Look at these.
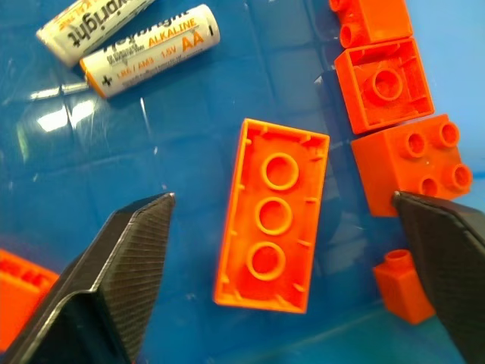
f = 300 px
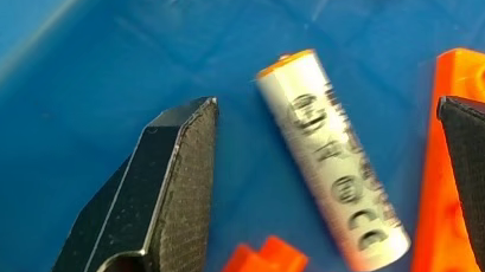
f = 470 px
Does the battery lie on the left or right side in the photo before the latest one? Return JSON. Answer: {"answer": "left"}
